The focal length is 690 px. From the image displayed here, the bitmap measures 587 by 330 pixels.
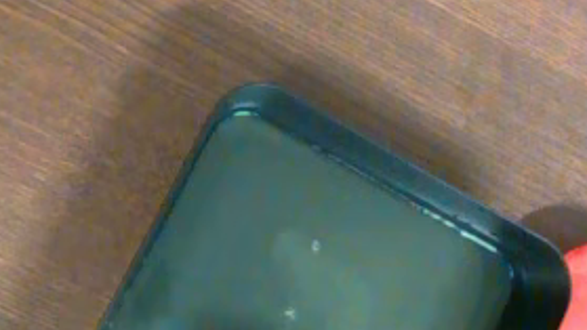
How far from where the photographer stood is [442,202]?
342mm

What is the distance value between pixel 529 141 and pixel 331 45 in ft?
0.389

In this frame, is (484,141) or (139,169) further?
(484,141)

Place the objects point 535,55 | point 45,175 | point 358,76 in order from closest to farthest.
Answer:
point 45,175 → point 358,76 → point 535,55

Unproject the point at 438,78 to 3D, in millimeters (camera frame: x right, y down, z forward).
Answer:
(73, -45, 369)

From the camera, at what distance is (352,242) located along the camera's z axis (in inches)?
13.52

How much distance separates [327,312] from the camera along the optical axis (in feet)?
1.106

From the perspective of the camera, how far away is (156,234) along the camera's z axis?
30.2 cm

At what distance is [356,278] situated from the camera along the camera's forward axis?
0.343 metres

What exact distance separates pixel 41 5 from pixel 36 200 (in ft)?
0.306

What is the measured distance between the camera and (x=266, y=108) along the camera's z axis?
12.76 inches

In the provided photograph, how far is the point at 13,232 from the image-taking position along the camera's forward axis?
301 millimetres

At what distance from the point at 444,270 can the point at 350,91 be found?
0.102 m

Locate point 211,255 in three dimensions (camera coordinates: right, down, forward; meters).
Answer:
(-0.040, 0.043, 0.323)

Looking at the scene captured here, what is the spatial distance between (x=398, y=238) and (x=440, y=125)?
64 mm

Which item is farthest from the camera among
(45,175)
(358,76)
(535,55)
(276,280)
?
(535,55)

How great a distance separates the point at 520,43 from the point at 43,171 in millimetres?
258

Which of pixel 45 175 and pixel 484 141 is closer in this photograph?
pixel 45 175

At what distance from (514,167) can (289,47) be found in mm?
135

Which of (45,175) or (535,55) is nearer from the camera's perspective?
(45,175)

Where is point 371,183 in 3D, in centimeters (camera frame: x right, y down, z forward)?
(3.7, 1.0, 34.8)

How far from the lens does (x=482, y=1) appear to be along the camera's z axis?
38.1 centimetres

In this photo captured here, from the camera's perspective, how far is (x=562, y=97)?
0.390 meters
